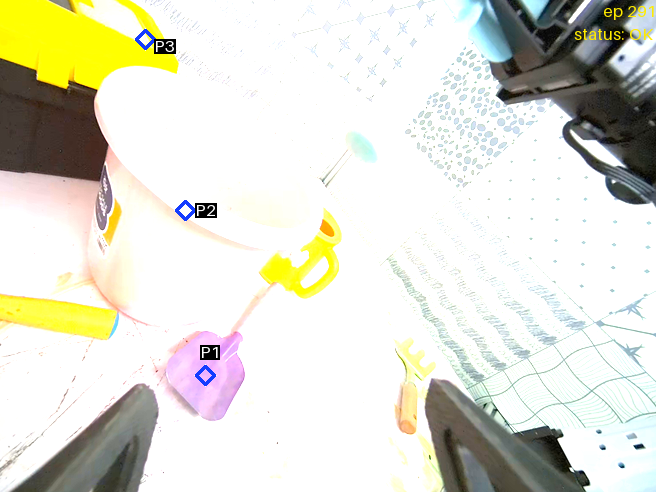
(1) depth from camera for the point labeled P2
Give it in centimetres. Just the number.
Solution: 17.2
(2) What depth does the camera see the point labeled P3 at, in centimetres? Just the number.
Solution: 29.6
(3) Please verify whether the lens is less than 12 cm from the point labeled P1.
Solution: No.
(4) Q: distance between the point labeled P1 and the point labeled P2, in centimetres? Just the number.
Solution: 19.2
